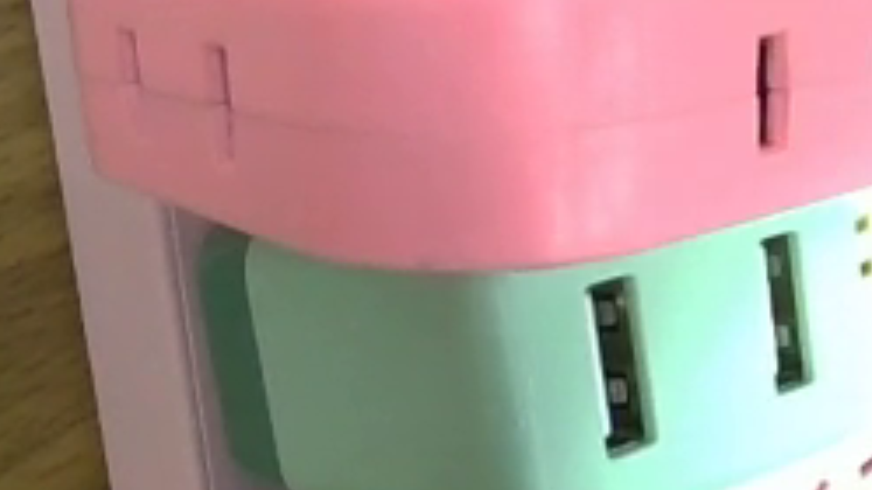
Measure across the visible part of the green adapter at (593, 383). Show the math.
True span ~ 5.7 cm
Edge pixels: (227, 408), (870, 365)
Span in the image = sqrt((870 - 227)**2 + (408 - 365)**2) = 644 px
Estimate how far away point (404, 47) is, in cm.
7.8
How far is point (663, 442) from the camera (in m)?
0.103
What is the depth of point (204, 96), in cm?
9.0
